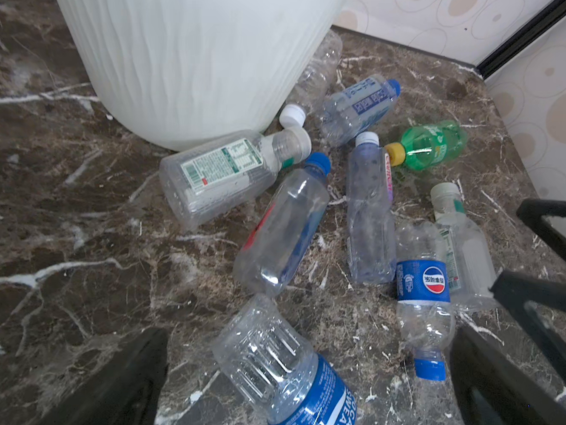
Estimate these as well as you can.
- Is the robot's gripper left of the Pocari Sweat bottle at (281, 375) in this frame? Write 1 for yes and 0 for no.
- 0
- Is the white cap at (292, 116) within 3 cm of where the gripper's forward line would pass? Write 1 for yes and 0 for no.
- 1
- The Pocari Sweat bottle is where the white cap at (292, 116) needs to go. Does it have to move closer to the camera or farther from the camera?
- closer
- To land on the white cap at (292, 116), should the Pocari Sweat bottle move up or down on screen?
- up
